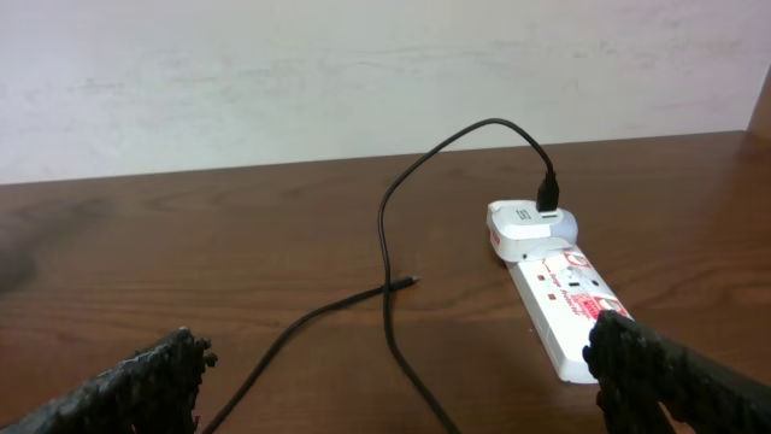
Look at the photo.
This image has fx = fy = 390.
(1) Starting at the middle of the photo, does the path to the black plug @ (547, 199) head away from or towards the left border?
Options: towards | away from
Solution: away from
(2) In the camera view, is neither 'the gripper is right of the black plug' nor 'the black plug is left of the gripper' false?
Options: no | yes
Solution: no
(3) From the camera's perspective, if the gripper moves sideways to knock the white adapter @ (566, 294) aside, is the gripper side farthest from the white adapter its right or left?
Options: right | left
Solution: left
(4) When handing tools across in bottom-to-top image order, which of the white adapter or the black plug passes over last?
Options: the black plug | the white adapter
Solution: the black plug
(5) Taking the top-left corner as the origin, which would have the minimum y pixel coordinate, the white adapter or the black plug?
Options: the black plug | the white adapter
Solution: the black plug
